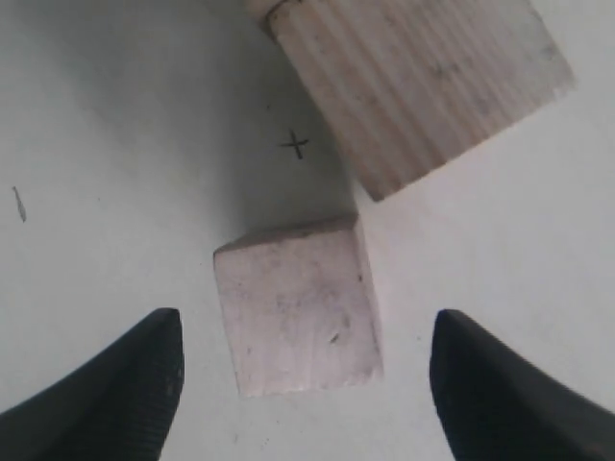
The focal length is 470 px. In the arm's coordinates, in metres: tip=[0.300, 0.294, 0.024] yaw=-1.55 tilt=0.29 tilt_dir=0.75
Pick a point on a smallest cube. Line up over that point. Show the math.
Smallest cube: pixel (298, 308)
Where the gripper would land: (305, 335)
Error right in the image ≈ -0.003 m
Error up in the image ≈ 0.007 m
Image right, in the arm's axes = (cos(yaw), sin(yaw)) = (cos(-1.55), sin(-1.55)) = (0.021, -1.000)
Image up, in the arm's axes = (-sin(yaw), cos(yaw)) = (1.000, 0.021)
Move = error right × image right + error up × image up = -0.003 × (0.021, -1.000) + 0.007 × (1.000, 0.021) = (0.007, 0.003) m
Target = tip + move = (0.300, 0.294) + (0.007, 0.003) = (0.307, 0.297) m
Distance to move = √(0.007² + 0.003²) = 0.008 m
Lined up before the move (within 0.02 m)? 0.008 < 0.02, so yes
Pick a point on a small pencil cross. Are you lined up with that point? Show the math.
Small pencil cross: pixel (296, 144)
Where the gripper would land: (305, 335)
Error right in the image ≈ -0.012 m
Error up in the image ≈ 0.049 m
Image right, in the arm's axes = (cos(yaw), sin(yaw)) = (cos(-1.55), sin(-1.55)) = (0.021, -1.000)
Image up, in the arm's axes = (-sin(yaw), cos(yaw)) = (1.000, 0.021)
Move = error right × image right + error up × image up = -0.012 × (0.021, -1.000) + 0.049 × (1.000, 0.021) = (0.049, 0.013) m
Target = tip + move = (0.300, 0.294) + (0.049, 0.013) = (0.349, 0.307) m
Distance to move = √(0.049² + 0.013²) = 0.051 m
Lined up (within 0.02 m)? 0.051 ≥ 0.02, so no
